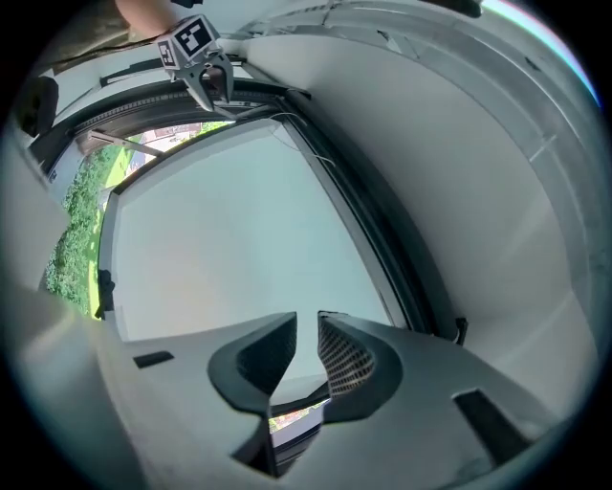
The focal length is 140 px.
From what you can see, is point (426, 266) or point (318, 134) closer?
point (426, 266)

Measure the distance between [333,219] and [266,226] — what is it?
0.164 meters

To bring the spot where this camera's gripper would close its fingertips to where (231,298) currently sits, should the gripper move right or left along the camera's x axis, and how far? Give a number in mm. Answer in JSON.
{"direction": "left", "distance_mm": 151}

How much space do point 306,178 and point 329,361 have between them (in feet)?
1.322

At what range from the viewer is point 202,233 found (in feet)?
1.024

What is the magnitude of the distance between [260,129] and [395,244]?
574 millimetres

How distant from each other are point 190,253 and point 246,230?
15.1 centimetres

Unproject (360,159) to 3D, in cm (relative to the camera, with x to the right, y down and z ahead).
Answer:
(12.6, -19.5, 29.8)

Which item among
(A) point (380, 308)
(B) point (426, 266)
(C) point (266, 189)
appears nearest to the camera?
(B) point (426, 266)

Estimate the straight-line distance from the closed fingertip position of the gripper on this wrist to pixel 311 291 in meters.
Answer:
0.197

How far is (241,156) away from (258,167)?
0.282ft

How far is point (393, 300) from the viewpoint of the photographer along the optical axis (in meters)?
0.264

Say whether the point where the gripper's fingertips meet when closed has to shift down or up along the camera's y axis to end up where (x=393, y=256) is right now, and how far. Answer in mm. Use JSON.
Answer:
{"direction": "up", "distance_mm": 28}

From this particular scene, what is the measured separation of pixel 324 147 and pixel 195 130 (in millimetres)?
480

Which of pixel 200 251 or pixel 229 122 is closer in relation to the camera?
pixel 200 251

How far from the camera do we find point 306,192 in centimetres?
37.3

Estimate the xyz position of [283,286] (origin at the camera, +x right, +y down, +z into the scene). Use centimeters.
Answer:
(-4.9, 9.1, 29.4)

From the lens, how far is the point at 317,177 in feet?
1.270

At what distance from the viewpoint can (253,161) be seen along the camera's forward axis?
0.394 meters

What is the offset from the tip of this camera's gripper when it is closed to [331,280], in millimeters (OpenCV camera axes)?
(61, 29, 201)

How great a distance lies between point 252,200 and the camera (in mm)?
351

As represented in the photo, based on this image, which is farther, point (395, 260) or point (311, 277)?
point (311, 277)

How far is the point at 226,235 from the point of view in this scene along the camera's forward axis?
12.45 inches

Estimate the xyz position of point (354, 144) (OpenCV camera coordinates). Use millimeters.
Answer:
(123, -253, 322)

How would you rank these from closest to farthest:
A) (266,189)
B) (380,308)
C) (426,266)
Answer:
1. (426,266)
2. (380,308)
3. (266,189)

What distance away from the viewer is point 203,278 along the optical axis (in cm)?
28.1

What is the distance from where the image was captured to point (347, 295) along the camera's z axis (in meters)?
0.300
